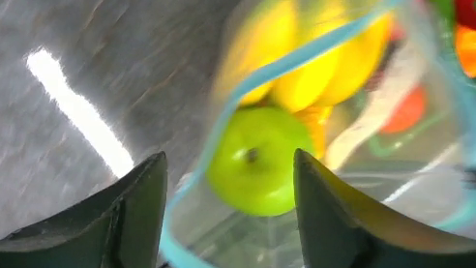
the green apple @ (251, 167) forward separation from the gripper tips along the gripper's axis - 56 millimetres
